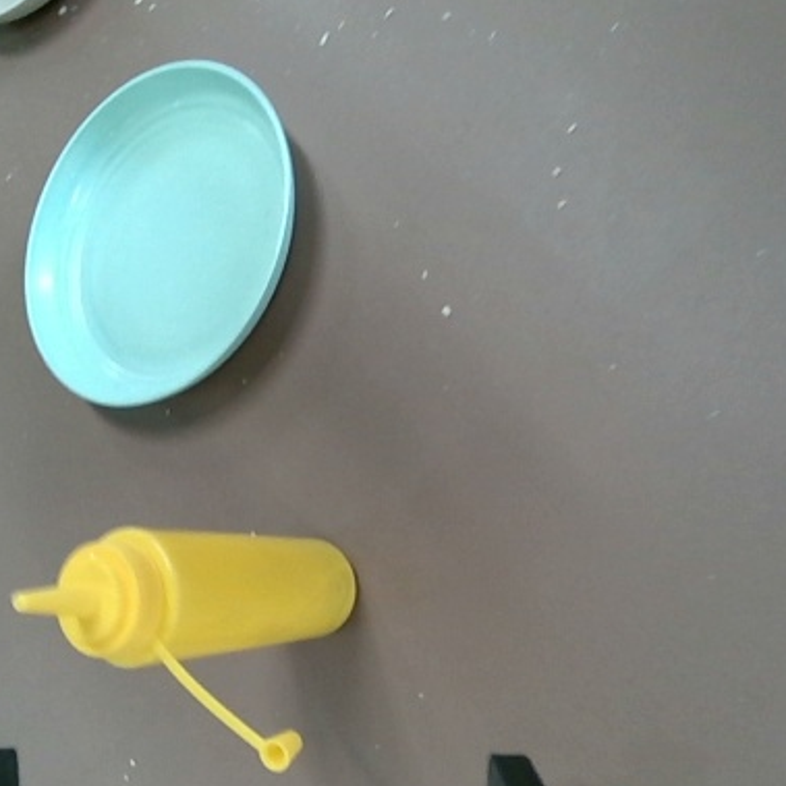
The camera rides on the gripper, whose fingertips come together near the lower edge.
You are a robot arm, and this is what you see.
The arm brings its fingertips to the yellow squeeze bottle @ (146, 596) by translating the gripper 4 cm left, 1 cm up and 10 cm forward.
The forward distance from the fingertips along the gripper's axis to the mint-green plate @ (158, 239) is 33 cm.
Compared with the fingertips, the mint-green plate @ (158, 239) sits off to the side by 8 cm left.
